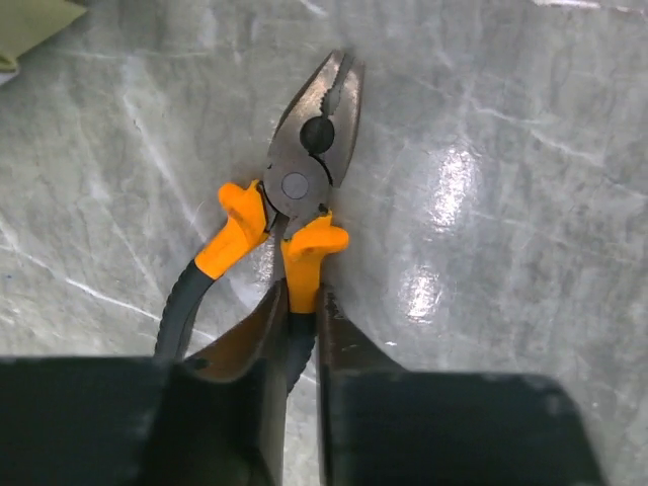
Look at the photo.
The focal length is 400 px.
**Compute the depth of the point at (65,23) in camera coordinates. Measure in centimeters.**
12.2 centimeters, roughly.

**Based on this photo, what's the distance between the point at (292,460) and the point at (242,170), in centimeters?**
Around 13.5 centimeters.

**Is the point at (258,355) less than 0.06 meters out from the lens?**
Nope.

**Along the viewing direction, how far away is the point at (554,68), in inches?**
It's about 4.8 inches away.

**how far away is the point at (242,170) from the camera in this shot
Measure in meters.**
It's 0.138 meters away.

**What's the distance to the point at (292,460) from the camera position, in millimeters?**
Its depth is about 184 millimeters.

